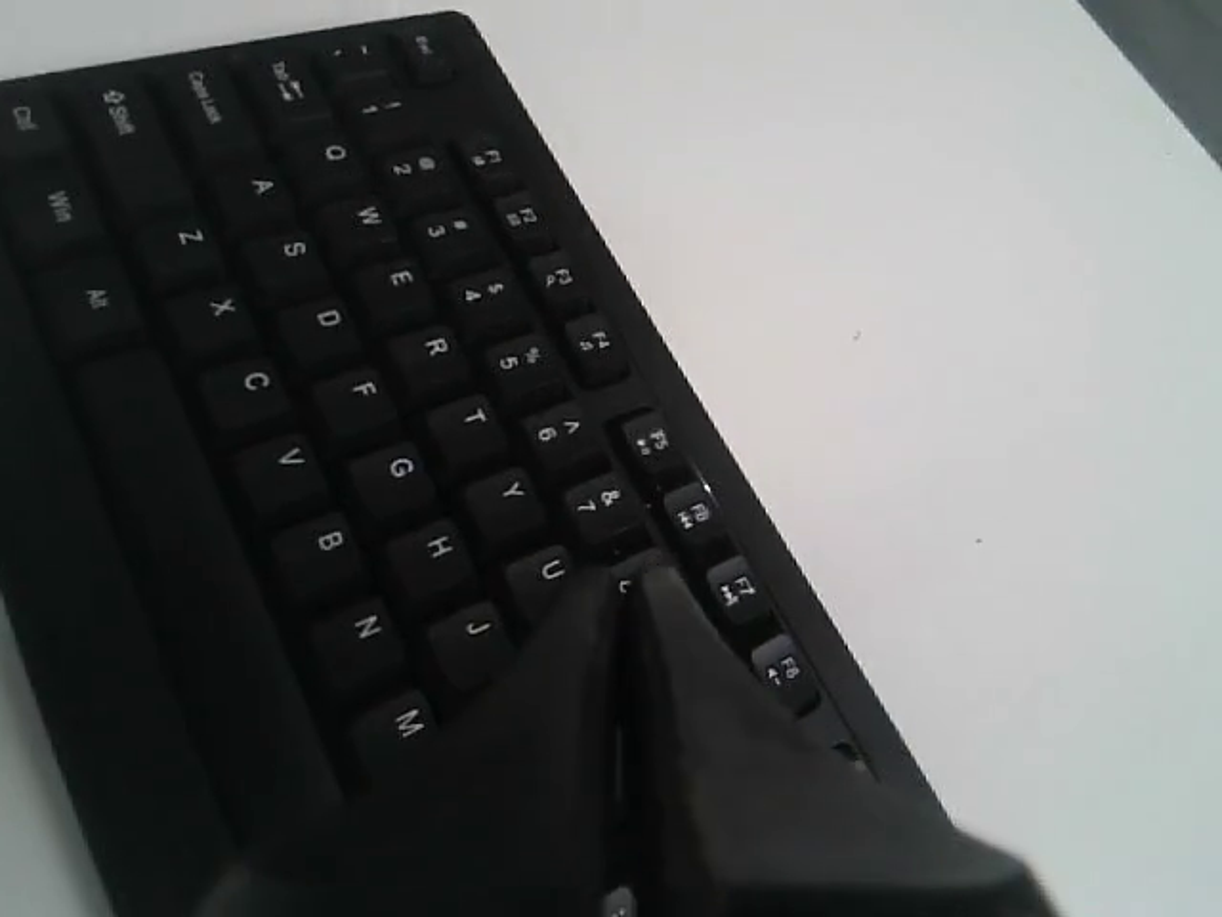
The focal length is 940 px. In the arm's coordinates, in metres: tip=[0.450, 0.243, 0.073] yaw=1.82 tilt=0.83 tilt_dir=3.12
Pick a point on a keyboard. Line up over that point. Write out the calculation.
Keyboard: at (340, 386)
Going straight down, the gripper lands at: (484, 752)
Gap right in the picture ~ -0.040 m
Gap up in the picture ~ 0.069 m
Picture right, in the arm's axes = (cos(yaw), sin(yaw)) = (cos(1.82), sin(1.82)) = (-0.247, 0.969)
Picture up, in the arm's axes = (-sin(yaw), cos(yaw)) = (-0.969, -0.247)
Move = gap right * picture right + gap up * picture up = -0.040 * (-0.247, 0.969) + 0.069 * (-0.969, -0.247) = (-0.057, -0.056) m
Goal = tip + move = (0.450, 0.243) + (-0.057, -0.056) = (0.393, 0.187) m
Distance to move = sqrt((-0.057)**2 + (-0.056)**2) = 0.080 m
Lined up already (within 0.02 m)? 0.080 >= 0.02, so no
